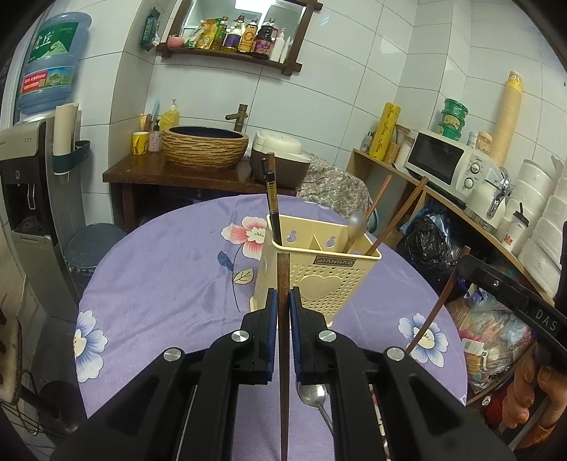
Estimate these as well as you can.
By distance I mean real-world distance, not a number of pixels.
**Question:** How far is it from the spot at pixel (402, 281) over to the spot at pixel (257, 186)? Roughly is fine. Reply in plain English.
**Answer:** The Euclidean distance from the spot at pixel (402, 281) to the spot at pixel (257, 186) measures 591 mm.

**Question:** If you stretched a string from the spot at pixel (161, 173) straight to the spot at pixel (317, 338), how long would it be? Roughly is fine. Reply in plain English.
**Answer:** Going straight from the spot at pixel (161, 173) to the spot at pixel (317, 338) covers 819 mm.

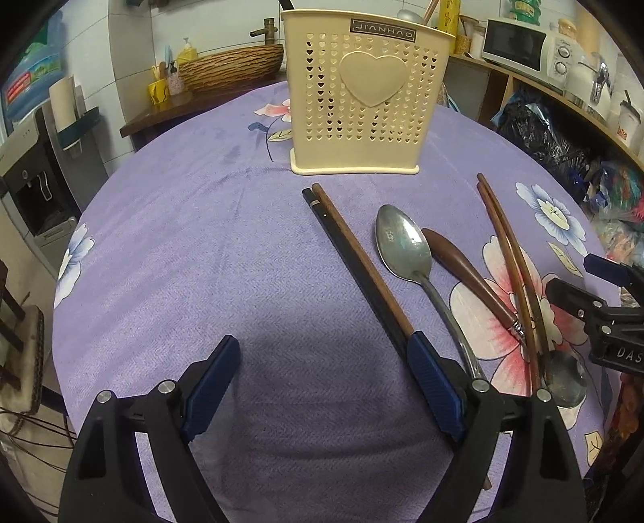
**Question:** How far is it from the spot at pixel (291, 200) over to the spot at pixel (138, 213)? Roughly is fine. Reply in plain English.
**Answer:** The Euclidean distance from the spot at pixel (291, 200) to the spot at pixel (138, 213) measures 154 mm.

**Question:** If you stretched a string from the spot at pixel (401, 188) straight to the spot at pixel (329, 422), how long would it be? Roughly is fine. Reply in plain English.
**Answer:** Going straight from the spot at pixel (401, 188) to the spot at pixel (329, 422) covers 197 mm.

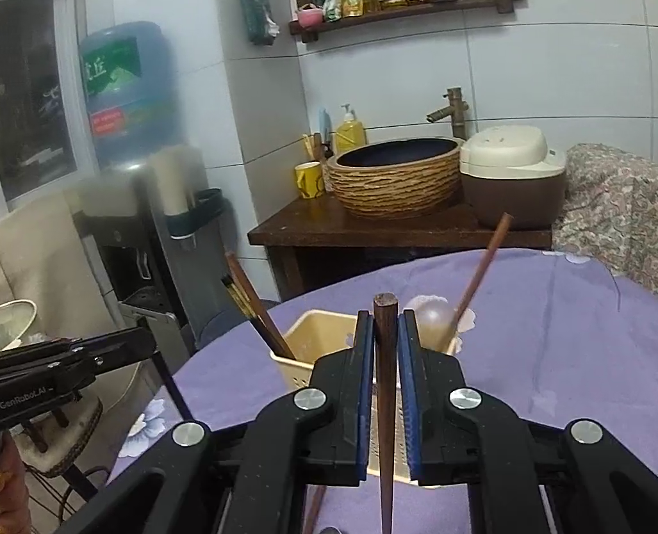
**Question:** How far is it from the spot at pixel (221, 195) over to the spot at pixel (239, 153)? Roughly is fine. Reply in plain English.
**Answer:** The Euclidean distance from the spot at pixel (221, 195) to the spot at pixel (239, 153) measures 134 mm.

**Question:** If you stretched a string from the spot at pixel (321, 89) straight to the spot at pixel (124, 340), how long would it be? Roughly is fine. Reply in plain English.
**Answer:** Going straight from the spot at pixel (321, 89) to the spot at pixel (124, 340) covers 1262 mm.

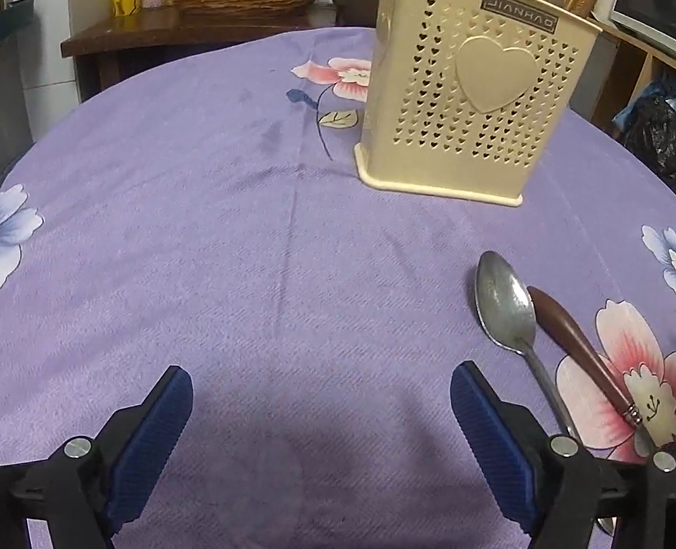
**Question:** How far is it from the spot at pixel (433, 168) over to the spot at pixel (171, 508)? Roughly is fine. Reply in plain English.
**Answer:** The Euclidean distance from the spot at pixel (433, 168) to the spot at pixel (171, 508) measures 245 mm.

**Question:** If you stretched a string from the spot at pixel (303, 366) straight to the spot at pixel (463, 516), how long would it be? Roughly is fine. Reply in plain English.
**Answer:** Going straight from the spot at pixel (303, 366) to the spot at pixel (463, 516) covers 92 mm.

